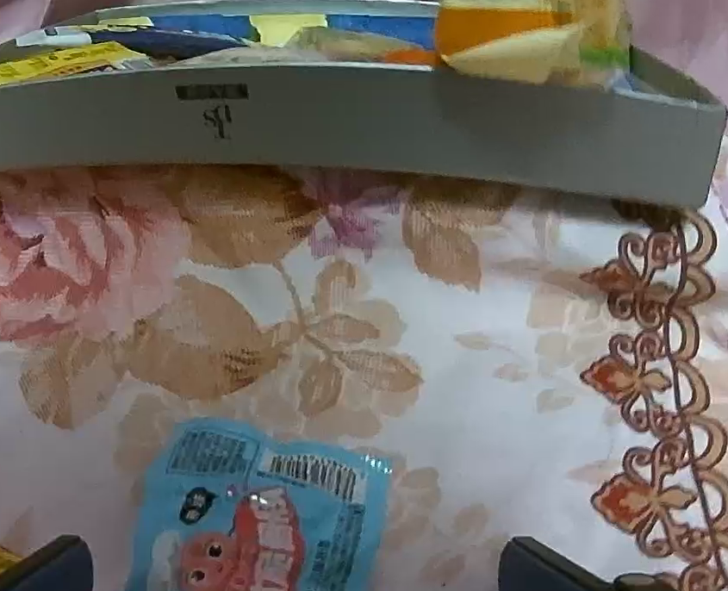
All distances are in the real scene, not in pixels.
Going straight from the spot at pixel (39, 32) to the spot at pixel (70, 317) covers 18.4 cm.
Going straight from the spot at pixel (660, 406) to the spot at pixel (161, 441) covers 16.4 cm.
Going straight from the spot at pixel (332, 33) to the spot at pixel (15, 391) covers 22.7 cm.
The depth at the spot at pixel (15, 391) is 19.9 cm.
